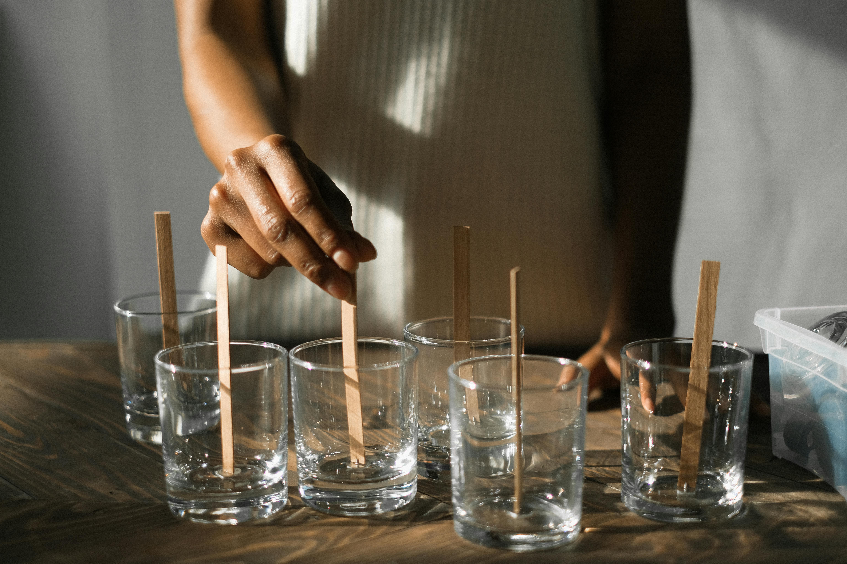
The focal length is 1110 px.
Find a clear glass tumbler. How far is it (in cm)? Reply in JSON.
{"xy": [501, 451], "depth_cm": 58.3}
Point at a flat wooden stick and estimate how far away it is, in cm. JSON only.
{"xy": [518, 385], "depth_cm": 56.7}
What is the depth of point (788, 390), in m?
0.68
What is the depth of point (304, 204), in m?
0.66
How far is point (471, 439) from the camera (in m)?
0.58
